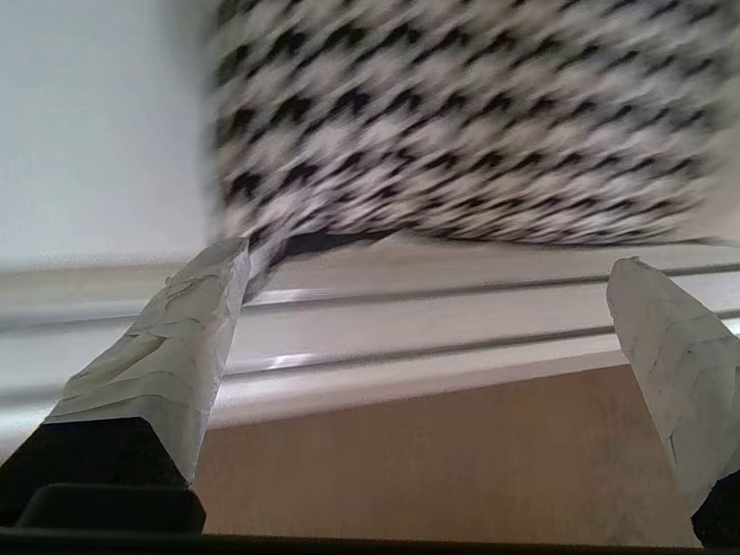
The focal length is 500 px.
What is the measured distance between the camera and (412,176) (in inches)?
7.92

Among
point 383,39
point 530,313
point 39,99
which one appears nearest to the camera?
point 383,39

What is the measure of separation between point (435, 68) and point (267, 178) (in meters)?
0.07

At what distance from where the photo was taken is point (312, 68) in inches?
7.10

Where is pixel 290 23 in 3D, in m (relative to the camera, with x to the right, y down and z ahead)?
(-0.028, -0.089, 0.178)

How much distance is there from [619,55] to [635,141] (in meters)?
0.04

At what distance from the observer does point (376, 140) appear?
0.620 ft

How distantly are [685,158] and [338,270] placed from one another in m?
0.20

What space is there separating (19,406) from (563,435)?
1.403 feet

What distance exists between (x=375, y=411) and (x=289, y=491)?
9.1 centimetres

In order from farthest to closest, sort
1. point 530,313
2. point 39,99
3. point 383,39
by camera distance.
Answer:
point 530,313
point 39,99
point 383,39

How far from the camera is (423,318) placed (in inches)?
13.57

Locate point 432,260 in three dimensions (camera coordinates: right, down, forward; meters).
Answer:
(0.043, -0.012, 0.344)

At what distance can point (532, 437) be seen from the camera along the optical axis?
0.46m

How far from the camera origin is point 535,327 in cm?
37.2

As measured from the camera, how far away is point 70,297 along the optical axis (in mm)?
280

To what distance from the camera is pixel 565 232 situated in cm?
24.9

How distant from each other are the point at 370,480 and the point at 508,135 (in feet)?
1.02

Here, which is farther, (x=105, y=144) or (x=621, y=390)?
(x=621, y=390)

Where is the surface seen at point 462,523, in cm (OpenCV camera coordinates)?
(8.2, 21.8, 43.9)

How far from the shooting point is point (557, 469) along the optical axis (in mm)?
468

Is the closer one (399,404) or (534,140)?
(534,140)
